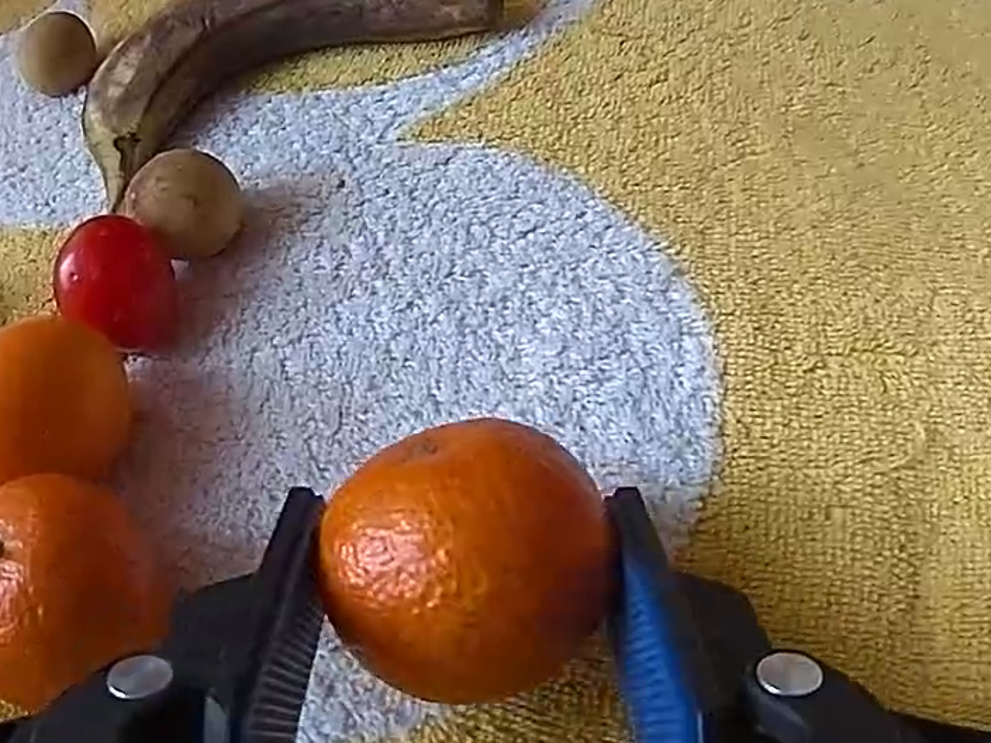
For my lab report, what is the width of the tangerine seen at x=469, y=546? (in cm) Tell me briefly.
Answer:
Around 3.7 cm across.
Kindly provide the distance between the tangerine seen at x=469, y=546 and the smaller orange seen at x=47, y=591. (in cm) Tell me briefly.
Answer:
approx 6.4 cm
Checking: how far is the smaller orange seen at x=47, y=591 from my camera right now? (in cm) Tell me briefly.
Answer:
Close to 11.1 cm.
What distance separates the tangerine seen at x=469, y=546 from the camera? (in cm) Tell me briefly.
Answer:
Around 9.8 cm.
